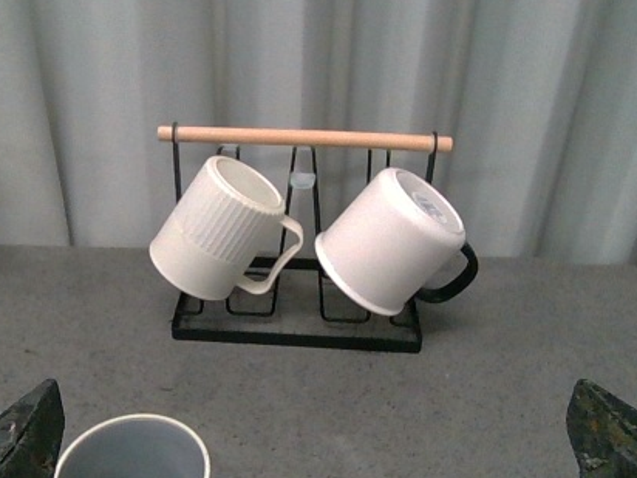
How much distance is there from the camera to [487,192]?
70.7 centimetres

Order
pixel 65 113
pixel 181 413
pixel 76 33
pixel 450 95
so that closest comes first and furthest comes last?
1. pixel 181 413
2. pixel 76 33
3. pixel 65 113
4. pixel 450 95

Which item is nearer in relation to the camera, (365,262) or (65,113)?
(365,262)

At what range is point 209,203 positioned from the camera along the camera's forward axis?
0.478 meters

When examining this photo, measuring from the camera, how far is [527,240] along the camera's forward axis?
72.8 cm

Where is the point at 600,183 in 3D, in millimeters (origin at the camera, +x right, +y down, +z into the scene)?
(305, -60, 704)

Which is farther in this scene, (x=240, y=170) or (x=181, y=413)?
(x=240, y=170)

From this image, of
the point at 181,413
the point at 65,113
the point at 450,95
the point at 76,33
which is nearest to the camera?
the point at 181,413

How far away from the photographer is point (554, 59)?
24.37 inches

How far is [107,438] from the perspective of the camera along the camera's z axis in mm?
337

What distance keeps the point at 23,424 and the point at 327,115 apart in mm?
602

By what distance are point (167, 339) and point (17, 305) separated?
0.164 meters

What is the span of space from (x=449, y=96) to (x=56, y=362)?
1.532ft

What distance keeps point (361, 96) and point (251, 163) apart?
15.7 cm

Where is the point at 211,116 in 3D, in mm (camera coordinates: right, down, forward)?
(-112, -127, 635)

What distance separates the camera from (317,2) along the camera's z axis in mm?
584

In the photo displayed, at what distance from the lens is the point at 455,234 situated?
0.480 meters

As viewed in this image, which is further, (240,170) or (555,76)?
(555,76)

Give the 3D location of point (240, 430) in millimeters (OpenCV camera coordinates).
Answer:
(-60, 146, 460)

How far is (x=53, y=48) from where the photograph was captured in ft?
1.932

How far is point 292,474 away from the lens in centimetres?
42.8

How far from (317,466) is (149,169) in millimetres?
359

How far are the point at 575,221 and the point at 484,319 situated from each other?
20.9cm
